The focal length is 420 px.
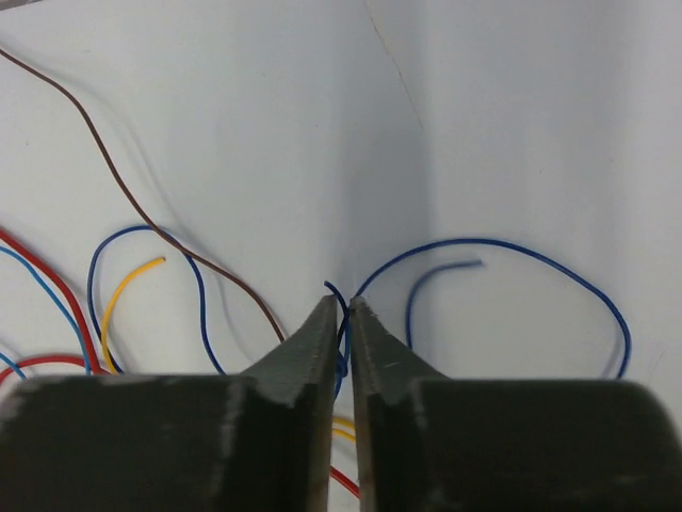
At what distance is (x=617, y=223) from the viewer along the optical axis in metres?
0.13

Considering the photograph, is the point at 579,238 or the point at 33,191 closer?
the point at 579,238

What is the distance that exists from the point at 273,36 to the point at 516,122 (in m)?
0.09

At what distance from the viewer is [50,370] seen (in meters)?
0.20

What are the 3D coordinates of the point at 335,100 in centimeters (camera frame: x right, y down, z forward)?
(-0.4, -5.7, 15.0)

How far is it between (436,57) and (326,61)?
1.52 inches

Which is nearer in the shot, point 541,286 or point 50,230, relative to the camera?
point 541,286

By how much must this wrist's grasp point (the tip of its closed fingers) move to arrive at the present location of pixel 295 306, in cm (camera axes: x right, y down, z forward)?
(-1.9, 0.2, 1.5)

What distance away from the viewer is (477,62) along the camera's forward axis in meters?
0.14

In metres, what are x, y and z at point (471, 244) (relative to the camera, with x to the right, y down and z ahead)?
(0.044, -0.005, 0.145)

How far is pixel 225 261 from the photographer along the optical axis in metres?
0.17

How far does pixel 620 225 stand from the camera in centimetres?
13.3

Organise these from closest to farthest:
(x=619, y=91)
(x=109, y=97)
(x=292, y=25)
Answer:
(x=619, y=91) → (x=292, y=25) → (x=109, y=97)

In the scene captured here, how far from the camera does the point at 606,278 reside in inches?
5.35

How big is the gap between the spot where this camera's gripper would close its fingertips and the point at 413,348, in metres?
0.03

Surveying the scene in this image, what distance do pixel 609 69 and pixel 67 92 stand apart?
0.679ft

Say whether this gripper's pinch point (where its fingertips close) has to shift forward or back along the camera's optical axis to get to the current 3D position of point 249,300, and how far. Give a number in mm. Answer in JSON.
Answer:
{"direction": "forward", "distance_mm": 19}

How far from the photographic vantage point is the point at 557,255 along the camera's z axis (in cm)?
13.9

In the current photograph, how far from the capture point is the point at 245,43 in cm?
15.5

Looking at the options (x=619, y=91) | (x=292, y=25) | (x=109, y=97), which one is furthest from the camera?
(x=109, y=97)

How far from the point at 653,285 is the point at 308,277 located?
117 mm

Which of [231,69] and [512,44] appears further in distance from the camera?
[231,69]

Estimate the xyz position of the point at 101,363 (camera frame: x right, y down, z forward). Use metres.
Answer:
(-0.113, 0.049, 0.192)

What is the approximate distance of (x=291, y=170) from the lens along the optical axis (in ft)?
0.52

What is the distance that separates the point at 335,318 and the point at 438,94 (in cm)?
8.3

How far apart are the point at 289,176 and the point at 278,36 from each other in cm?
5.1

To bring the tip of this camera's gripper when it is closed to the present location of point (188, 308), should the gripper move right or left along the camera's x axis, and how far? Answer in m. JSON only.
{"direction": "left", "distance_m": 0.066}
